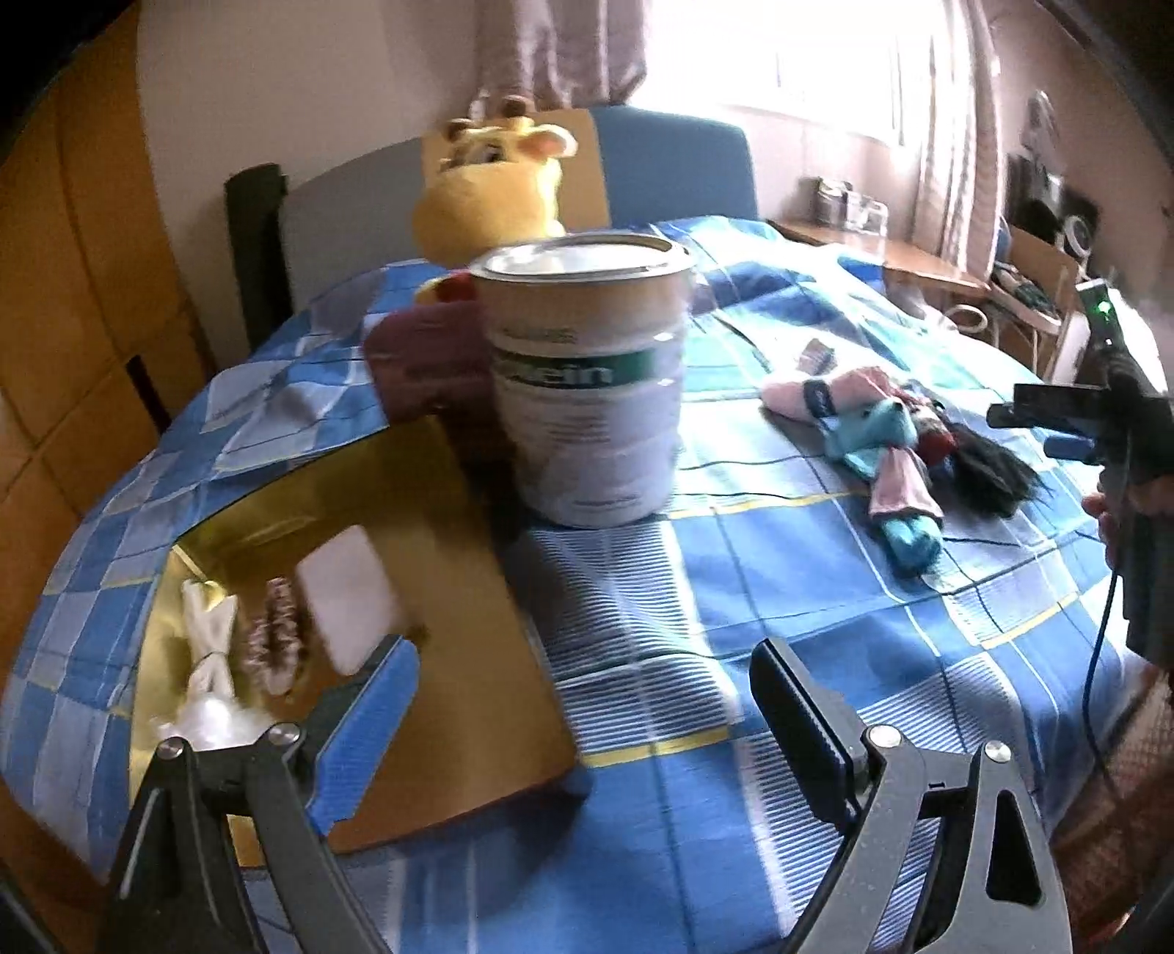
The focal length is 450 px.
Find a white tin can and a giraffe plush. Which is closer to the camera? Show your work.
White tin can: at (585, 316), depth ~ 19.9 cm
Giraffe plush: at (491, 194), depth ~ 23.2 cm
Comparison: 19.9 < 23.2
Answer: white tin can
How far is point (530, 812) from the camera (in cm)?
17.3
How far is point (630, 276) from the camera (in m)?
0.191
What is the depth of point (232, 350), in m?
1.037
